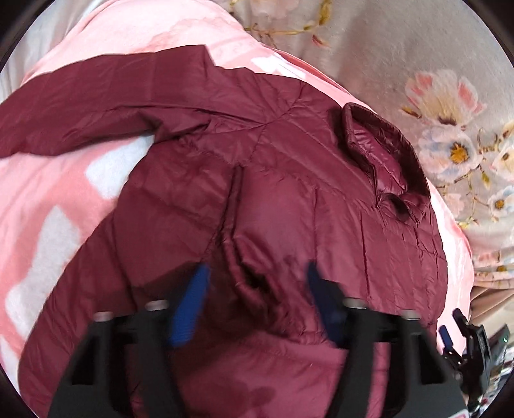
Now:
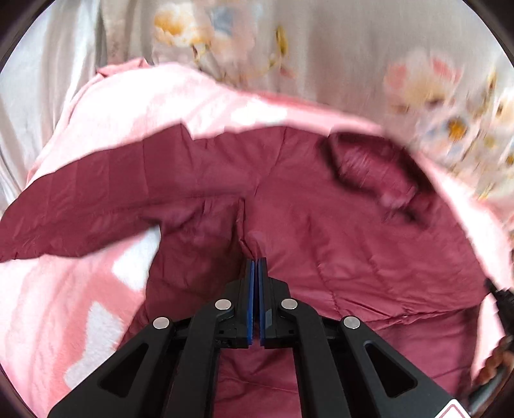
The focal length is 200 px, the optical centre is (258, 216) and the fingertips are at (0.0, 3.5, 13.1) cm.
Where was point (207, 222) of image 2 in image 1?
[208, 140]
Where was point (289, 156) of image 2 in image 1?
[303, 109]
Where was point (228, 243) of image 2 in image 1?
[226, 166]
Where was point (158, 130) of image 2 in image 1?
[178, 46]
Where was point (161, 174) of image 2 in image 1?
[170, 83]
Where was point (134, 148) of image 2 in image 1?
[148, 57]
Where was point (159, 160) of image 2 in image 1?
[171, 71]
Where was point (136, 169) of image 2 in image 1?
[144, 75]
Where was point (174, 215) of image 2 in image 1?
[175, 123]
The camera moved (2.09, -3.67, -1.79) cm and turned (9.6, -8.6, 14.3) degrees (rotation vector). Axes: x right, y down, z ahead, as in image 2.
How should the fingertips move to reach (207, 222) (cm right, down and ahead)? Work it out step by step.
Match in image 1: (208, 140)
Lens distortion: too large to triangulate
Depth by eye ≈ 19.8 cm
Right of the camera ≈ -5.2 cm
Down from the camera ≈ 0.6 cm
Offset = (right, down, depth) − fingertips = (-5.2, 0.6, 19.8) − (0.0, 3.5, 13.1) = (-5.2, -2.9, 6.7) cm
If I closed now, would that point be between the fingertips? no
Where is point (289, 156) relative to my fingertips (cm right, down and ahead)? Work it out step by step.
Match in image 1: (303, 109)
Lens distortion: too large to triangulate
Depth by eye ≈ 27.7 cm
Right of the camera ≈ 4.6 cm
Down from the camera ≈ -8.6 cm
Offset = (right, down, depth) − fingertips = (4.6, -8.6, 27.7) − (0.0, 3.5, 13.1) = (4.6, -12.1, 14.6) cm
If I closed now, would that point be between the fingertips? no
